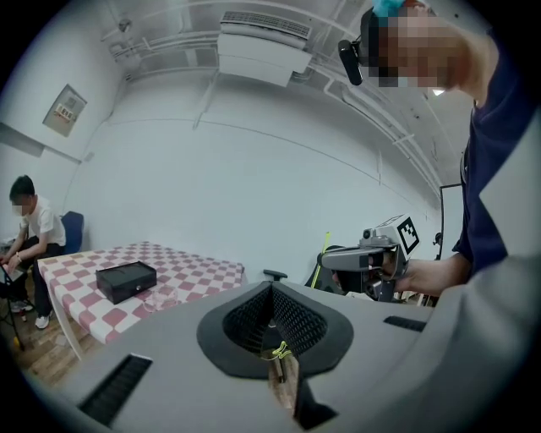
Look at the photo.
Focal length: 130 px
Prompt: Determine the distance from the surface at (312,227) to the surface at (302,204).
Response: around 0.26 m

Prompt: Is the camera closer to the surface at (312,227) than to the surface at (196,247)? Answer yes or no.
Response: no

Prompt: How far apart are the surface at (196,247) and the surface at (151,205) in real space, point to point?
Response: around 0.65 m

